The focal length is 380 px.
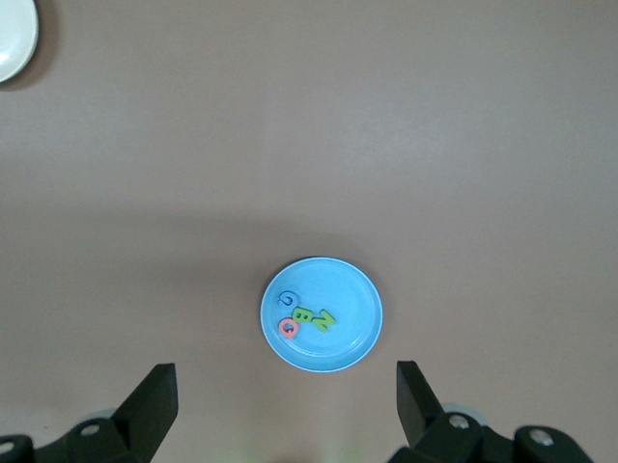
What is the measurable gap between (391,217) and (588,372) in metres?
0.432

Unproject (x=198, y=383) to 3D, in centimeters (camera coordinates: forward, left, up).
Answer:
(66.0, 20.0, -26.7)

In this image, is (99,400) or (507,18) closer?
(507,18)

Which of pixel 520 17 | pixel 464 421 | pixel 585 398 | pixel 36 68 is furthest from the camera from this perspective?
pixel 585 398

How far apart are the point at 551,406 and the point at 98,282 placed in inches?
31.85

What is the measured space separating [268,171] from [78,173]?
0.313 meters

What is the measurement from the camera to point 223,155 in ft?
1.945

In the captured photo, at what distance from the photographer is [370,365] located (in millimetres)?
641

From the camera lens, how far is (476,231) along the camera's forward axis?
59.7 centimetres

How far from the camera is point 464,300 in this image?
0.616 m

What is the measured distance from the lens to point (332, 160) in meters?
0.588

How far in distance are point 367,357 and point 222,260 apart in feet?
0.970

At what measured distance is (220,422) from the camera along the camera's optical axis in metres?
0.671

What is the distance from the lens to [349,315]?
0.623 m

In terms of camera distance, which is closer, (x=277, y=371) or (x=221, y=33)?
(x=221, y=33)

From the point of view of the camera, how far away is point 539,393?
25.06 inches

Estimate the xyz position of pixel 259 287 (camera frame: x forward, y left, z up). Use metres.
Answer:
(0.626, 0.087, -0.092)

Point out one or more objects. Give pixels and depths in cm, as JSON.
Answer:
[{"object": "blue plate", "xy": [353, 319], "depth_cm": 62.3}]
